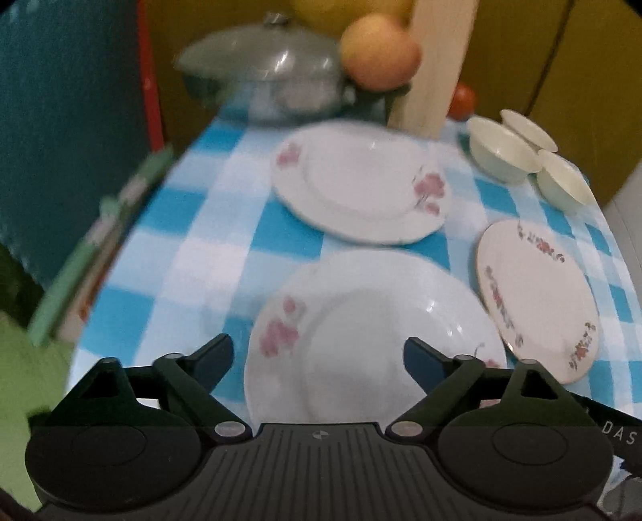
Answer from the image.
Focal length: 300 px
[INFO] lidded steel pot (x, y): (264, 79)
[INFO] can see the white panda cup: no
